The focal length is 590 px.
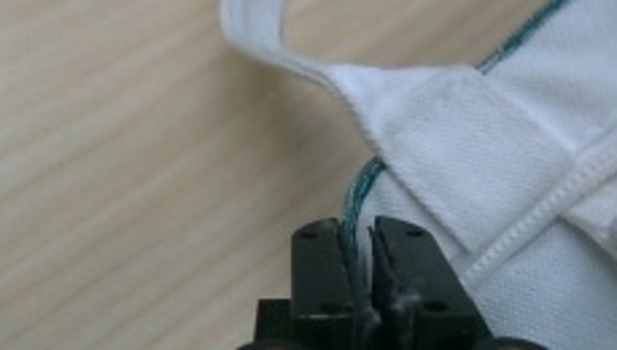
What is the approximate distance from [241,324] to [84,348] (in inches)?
1.45

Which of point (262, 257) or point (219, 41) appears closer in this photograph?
point (262, 257)

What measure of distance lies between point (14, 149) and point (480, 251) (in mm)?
128

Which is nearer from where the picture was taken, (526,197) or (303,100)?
(526,197)

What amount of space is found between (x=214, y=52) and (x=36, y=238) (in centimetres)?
8.0

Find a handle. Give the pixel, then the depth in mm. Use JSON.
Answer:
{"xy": [260, 6], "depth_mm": 200}

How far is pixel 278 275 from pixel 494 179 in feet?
0.196

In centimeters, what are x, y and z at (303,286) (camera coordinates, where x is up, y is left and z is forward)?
(-1.7, 0.1, 8.7)

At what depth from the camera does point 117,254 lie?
14.9cm

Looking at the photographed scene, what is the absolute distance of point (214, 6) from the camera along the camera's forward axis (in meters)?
0.203

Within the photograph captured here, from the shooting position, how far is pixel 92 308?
0.459ft

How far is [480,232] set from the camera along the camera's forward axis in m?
0.139

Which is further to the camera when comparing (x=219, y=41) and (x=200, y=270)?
(x=219, y=41)

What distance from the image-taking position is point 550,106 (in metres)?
0.166

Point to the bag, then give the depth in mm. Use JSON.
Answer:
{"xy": [491, 146], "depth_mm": 152}

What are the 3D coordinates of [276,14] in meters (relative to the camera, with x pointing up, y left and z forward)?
(0.053, 0.011, 0.202)

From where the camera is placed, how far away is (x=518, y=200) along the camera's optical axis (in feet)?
0.473

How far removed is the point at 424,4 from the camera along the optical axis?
0.216 metres

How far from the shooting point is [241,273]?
149 mm
